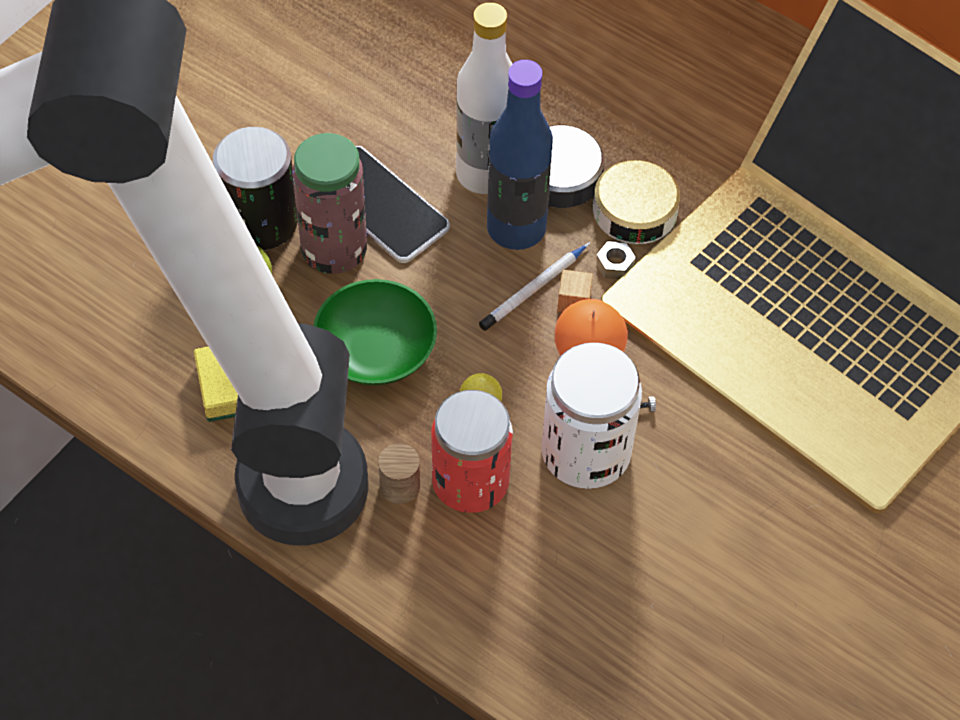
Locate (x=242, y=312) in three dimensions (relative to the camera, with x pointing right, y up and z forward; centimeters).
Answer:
(-17.9, 3.6, 139.5)

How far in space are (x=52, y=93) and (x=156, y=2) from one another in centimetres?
10.0

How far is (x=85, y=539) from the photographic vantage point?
2.488 meters

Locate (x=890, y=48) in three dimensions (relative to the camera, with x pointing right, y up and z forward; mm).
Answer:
(391, 297, 1763)

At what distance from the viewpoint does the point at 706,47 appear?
1.985 metres

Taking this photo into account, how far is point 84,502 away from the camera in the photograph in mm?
2517

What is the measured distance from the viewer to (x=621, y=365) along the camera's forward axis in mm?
1617

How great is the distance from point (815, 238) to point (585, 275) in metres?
0.240

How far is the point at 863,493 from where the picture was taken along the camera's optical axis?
168.7 cm

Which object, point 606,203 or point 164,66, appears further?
point 606,203

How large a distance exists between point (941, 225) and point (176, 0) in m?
0.847

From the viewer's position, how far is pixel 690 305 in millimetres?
1793

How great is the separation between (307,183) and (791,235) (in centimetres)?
48.9

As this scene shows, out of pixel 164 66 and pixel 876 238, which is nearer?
pixel 164 66

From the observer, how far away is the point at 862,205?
5.971ft

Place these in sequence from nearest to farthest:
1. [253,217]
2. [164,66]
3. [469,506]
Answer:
1. [164,66]
2. [469,506]
3. [253,217]

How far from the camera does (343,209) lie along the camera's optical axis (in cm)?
173.0
